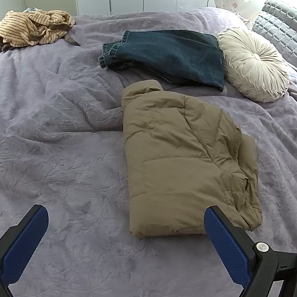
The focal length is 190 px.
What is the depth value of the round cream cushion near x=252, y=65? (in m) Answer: It's roughly 0.575 m from the lens.
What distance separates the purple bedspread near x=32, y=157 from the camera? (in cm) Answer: 36.8 cm.
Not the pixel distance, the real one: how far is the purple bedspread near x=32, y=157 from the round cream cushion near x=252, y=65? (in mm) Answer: About 767 mm.
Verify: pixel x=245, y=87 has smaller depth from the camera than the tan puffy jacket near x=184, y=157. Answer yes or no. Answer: No.
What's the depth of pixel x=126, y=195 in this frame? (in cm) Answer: It's roughly 39.2 cm from the lens.
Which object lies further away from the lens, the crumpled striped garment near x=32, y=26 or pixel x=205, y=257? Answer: The crumpled striped garment near x=32, y=26 is the farther one.
